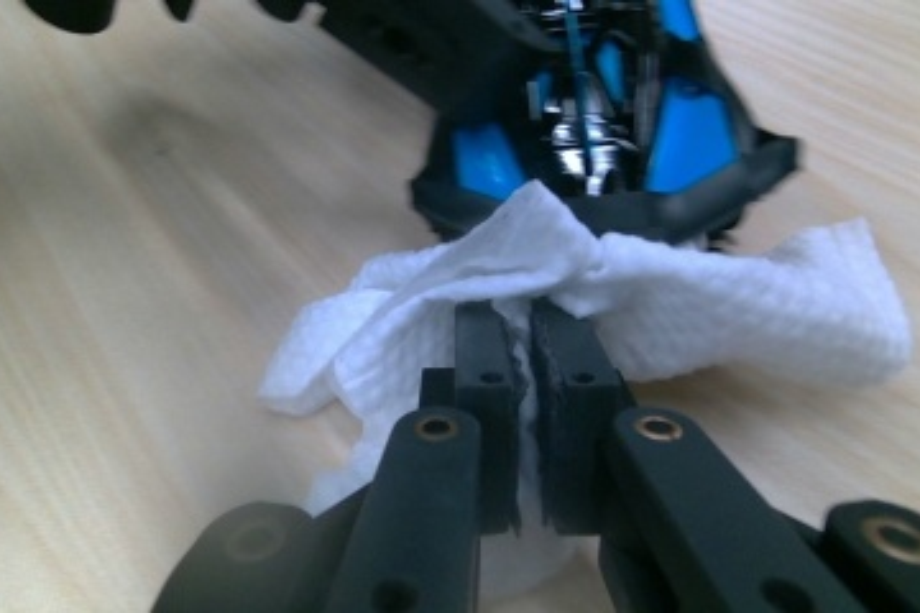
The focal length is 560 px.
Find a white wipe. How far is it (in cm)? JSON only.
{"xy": [793, 312], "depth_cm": 7.9}
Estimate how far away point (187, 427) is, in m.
0.122
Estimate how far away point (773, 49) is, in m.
0.155
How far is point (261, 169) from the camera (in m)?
0.160
